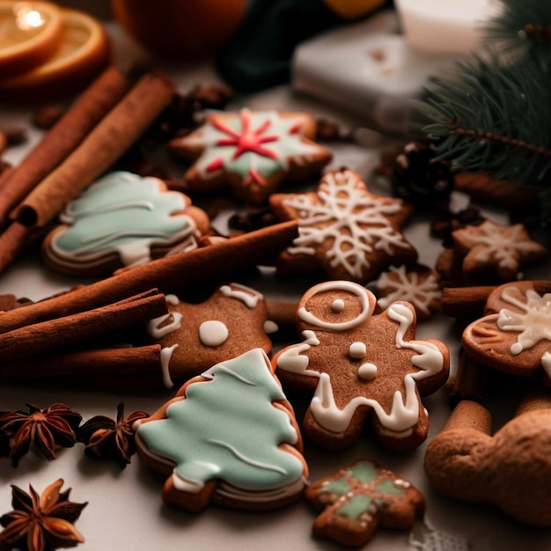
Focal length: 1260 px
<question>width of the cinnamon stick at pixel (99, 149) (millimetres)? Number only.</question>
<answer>18</answer>
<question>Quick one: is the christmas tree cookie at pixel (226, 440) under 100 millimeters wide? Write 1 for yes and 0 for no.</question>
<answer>1</answer>
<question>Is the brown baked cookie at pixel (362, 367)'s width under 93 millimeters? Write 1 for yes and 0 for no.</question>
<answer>1</answer>
